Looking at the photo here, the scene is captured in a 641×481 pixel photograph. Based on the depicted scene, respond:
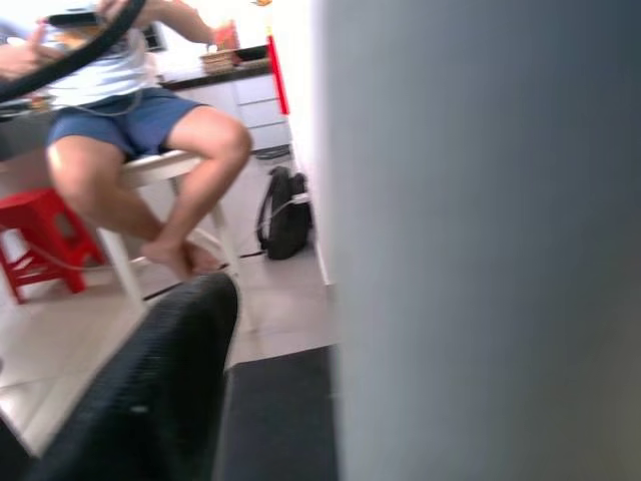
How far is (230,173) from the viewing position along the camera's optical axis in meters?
1.07

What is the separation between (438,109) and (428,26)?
2.0 cm

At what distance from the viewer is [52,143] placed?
0.93m

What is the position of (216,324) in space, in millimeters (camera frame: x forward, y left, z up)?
(82, 21, -18)

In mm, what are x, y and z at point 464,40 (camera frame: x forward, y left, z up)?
(61, -22, 30)

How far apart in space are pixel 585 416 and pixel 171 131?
1106 millimetres

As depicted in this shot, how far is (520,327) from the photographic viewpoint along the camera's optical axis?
0.158 feet

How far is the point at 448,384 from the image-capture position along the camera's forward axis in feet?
0.17

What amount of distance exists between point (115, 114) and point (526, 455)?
3.887 feet

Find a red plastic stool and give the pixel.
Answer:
[40, 242]

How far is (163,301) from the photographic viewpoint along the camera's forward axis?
8.2cm

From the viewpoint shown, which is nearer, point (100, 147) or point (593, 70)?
point (593, 70)

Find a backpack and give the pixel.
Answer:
(282, 214)

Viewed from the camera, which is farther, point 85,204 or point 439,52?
point 85,204

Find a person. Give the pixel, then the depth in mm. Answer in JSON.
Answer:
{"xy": [141, 111], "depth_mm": 1053}

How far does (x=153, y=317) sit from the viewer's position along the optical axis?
0.08 meters

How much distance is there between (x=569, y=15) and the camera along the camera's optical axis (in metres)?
0.04

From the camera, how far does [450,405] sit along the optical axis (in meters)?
0.05

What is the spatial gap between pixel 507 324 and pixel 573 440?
0.68 inches

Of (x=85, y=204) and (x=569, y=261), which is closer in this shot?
(x=569, y=261)
